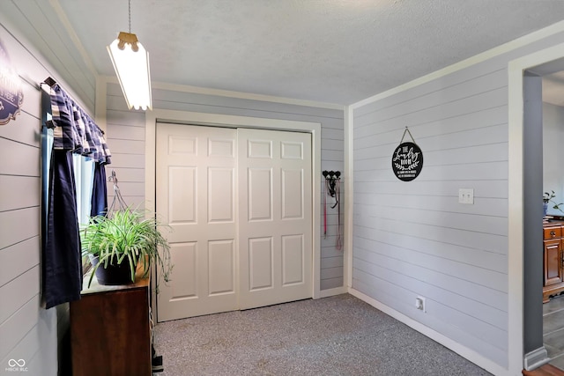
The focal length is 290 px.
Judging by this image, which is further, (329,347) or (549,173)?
(549,173)

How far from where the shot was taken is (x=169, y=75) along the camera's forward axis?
2.63 m

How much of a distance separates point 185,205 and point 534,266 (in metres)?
2.98

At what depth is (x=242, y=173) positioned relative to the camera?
10.5 ft

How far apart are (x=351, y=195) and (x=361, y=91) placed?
1.25m

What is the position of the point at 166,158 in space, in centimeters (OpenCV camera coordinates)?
(-118, -30, 293)

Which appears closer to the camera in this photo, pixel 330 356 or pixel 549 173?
pixel 330 356

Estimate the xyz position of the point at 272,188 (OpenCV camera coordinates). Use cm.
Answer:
(-11, 0, 334)

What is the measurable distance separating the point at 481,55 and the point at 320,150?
176 cm

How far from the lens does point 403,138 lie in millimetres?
2871

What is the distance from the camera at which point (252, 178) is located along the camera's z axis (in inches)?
128

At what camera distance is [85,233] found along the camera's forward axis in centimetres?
164

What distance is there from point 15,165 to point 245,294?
2542 mm

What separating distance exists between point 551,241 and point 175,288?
4.26 m

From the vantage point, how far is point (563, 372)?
2.03m

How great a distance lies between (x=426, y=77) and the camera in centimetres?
261

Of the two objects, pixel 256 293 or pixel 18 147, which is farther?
pixel 256 293

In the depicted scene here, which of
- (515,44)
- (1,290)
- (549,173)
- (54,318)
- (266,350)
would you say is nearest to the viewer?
(1,290)

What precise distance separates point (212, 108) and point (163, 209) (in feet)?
3.79

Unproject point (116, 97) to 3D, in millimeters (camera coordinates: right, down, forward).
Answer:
(-1545, -849, 2703)

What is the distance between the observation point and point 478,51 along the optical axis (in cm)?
215

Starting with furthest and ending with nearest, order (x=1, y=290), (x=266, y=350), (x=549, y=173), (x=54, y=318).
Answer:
1. (x=549, y=173)
2. (x=266, y=350)
3. (x=54, y=318)
4. (x=1, y=290)

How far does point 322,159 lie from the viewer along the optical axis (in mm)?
3514
